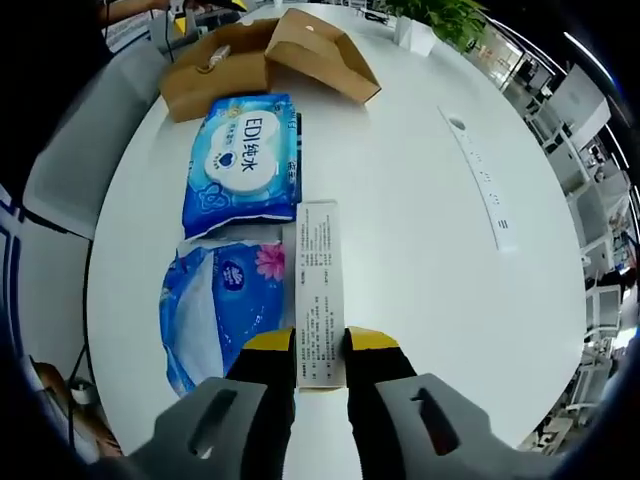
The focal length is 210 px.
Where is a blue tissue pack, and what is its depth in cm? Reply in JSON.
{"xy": [214, 300], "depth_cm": 11.6}
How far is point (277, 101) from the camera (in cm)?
21.2
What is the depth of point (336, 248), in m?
0.134
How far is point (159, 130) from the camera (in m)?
0.235
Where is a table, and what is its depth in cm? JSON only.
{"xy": [420, 300], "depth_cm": 18.6}
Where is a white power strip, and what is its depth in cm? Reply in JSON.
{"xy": [480, 179], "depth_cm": 25.6}
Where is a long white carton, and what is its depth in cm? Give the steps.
Position in the image: (318, 270)
Endpoints: (295, 295), (343, 294)
Apparent span = √((343 − 295)² + (295 − 294)²) = 48 px
Real span ≈ 2.9 cm
Distance = focal length × real span ÷ apparent span = 210 × 2.9 ÷ 48 = 12.7 cm
